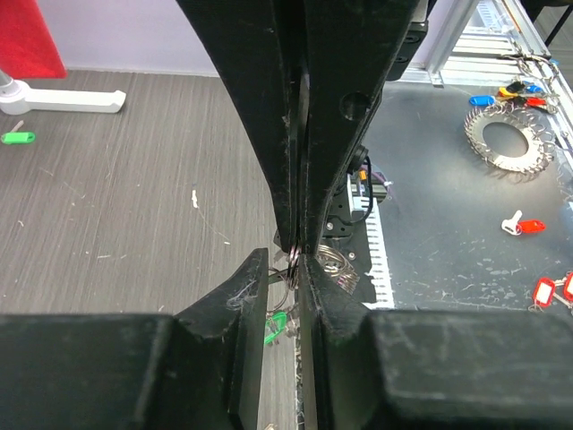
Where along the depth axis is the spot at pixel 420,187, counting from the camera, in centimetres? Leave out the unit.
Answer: 58.2
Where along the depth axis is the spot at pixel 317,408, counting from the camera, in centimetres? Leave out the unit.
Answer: 7.2
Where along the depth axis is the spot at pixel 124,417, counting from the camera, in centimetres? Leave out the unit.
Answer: 3.0
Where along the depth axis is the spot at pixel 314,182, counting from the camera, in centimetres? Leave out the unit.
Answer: 11.7
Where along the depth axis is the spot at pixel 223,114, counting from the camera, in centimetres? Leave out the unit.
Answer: 62.9
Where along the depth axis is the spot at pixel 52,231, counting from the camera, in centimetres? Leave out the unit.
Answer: 49.5
